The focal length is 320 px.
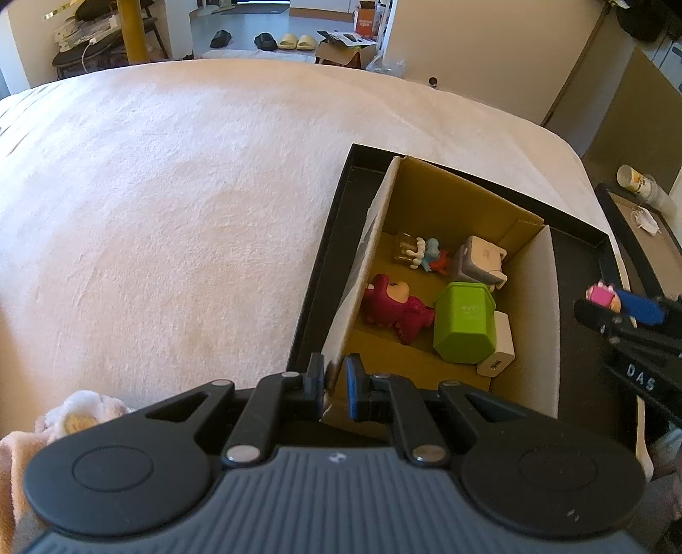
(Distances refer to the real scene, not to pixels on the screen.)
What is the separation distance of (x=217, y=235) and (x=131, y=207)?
125mm

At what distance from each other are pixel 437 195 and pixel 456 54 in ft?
4.43

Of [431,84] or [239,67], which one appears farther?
[431,84]

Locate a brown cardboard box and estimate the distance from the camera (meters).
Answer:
(460,204), 0.249 meters

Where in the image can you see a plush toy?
(81, 414)

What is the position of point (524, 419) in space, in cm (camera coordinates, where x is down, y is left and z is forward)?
(3.4, -4.8, 6.5)

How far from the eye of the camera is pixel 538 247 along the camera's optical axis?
233 millimetres

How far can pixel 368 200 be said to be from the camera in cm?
33.5

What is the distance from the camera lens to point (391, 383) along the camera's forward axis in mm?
98

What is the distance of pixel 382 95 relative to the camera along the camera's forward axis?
18.27 inches

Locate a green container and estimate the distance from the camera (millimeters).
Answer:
(465,324), 216 millimeters

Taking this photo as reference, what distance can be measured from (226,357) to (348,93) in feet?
1.46

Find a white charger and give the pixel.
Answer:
[499,348]

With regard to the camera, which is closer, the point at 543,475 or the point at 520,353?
the point at 543,475

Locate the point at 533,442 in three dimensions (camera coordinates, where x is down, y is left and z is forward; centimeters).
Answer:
(3.6, -4.5, 5.5)

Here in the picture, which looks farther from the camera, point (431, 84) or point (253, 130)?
point (431, 84)

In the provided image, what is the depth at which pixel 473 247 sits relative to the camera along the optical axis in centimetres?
25.9

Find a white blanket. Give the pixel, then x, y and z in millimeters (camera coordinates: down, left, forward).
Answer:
(171, 214), at (-75, 175, 299)

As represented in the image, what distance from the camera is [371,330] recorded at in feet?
0.83

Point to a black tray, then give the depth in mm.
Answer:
[576, 264], 338 mm

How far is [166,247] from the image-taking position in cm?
27.8

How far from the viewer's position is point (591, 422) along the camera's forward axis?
0.24 m

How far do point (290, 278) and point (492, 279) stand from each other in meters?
0.18
